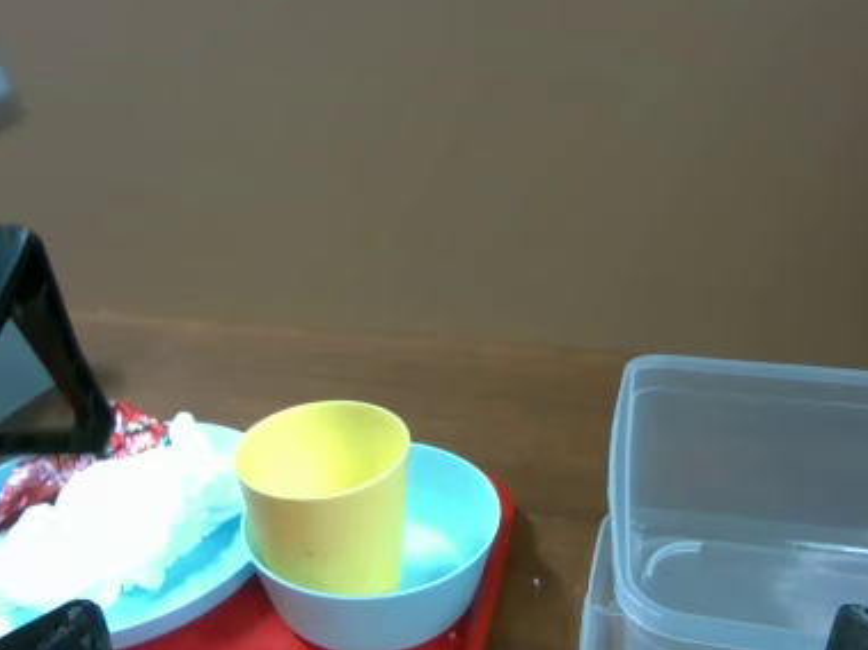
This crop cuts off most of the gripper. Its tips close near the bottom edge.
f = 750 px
nearer jaws the light blue bowl at (379, 623) vs the yellow cup at (324, 452): the light blue bowl
the pale blue plate at (211, 571) forward distance from tips along the gripper's pointing direction: 9 inches
the pale blue plate at (211, 571) left/right from fingers: left 5 inches
